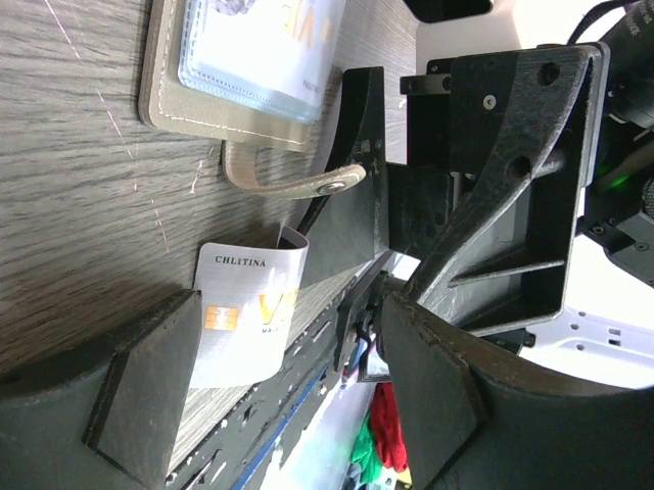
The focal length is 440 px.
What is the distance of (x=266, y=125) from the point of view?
0.501 ft

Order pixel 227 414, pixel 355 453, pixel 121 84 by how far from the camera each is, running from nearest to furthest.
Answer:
pixel 121 84 < pixel 227 414 < pixel 355 453

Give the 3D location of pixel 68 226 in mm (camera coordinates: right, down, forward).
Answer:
(-56, -4, 92)

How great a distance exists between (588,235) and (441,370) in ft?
0.69

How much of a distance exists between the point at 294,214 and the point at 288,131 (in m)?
0.06

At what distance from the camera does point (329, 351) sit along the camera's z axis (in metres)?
0.37

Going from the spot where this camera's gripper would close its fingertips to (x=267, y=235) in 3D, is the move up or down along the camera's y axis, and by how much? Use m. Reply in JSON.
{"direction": "up", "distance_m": 0.023}

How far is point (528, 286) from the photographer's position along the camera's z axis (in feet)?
0.61

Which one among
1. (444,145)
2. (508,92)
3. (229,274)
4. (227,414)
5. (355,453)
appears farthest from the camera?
(355,453)

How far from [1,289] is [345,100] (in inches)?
7.19

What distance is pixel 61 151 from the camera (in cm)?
8.5

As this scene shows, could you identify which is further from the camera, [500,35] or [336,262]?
[336,262]

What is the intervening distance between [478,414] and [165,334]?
78mm

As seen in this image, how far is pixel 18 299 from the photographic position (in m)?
0.08

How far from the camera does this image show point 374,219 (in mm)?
243

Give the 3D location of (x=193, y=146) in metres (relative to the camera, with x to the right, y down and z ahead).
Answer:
(-0.039, -0.029, 0.127)

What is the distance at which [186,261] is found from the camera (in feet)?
0.46

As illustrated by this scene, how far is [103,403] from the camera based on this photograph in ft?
0.25

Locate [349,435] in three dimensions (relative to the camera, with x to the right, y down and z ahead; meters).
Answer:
(0.033, 0.281, 0.650)

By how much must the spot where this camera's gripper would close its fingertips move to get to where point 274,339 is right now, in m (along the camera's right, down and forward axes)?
(-0.007, 0.018, 0.022)

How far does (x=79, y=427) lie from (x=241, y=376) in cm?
10.2

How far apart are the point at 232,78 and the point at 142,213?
0.145 feet

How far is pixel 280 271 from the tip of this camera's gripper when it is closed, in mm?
16

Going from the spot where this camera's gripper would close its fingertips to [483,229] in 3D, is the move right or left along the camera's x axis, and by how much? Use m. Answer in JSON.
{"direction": "right", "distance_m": 0.068}

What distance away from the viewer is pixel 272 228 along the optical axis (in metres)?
0.20

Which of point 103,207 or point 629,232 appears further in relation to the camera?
point 629,232

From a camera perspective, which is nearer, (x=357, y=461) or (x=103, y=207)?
(x=103, y=207)
